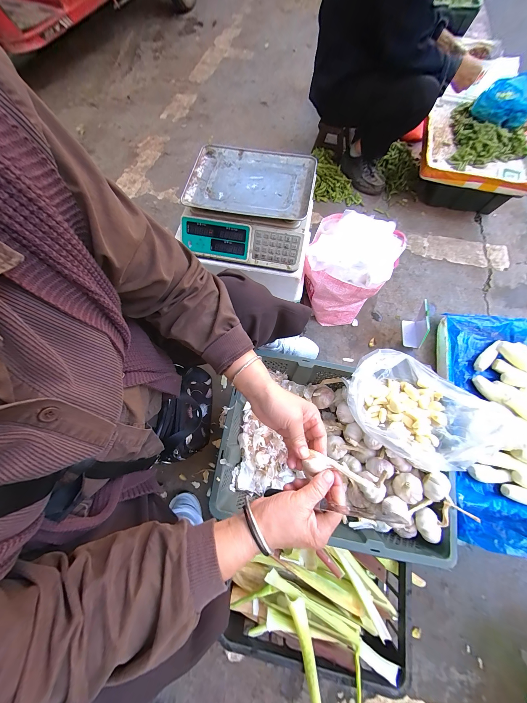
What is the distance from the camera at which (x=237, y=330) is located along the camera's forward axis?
342mm

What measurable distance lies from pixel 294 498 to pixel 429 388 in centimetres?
41.9

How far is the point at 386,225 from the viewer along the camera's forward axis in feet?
2.35

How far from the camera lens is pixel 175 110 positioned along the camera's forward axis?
4.451ft

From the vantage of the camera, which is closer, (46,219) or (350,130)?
(46,219)

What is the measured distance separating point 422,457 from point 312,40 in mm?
2582

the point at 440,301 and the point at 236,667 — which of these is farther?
the point at 440,301

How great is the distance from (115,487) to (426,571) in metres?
0.82

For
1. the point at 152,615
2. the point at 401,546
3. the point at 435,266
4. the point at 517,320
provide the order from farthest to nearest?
the point at 435,266 → the point at 517,320 → the point at 401,546 → the point at 152,615

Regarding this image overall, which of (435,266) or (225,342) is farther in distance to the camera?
(435,266)

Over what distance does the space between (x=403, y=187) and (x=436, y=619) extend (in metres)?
1.64

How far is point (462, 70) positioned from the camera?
0.86 meters

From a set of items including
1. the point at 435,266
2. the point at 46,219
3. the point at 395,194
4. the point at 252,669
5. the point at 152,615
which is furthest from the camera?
the point at 395,194

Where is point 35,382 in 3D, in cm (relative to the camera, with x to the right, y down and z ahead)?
(-16.7, 2.2, 16.9)

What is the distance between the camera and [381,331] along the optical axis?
0.88 meters

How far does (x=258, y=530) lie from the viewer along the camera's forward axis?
0.818 feet

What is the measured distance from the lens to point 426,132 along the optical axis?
1.07 meters

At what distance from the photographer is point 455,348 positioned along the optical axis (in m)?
0.81

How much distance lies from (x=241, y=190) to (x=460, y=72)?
3.316 ft

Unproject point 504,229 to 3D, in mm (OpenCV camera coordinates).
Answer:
(1129, -572, 1084)

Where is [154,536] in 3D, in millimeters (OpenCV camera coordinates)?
(-118, 201, 251)

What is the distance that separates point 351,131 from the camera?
3.570ft

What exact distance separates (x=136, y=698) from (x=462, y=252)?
177.9cm
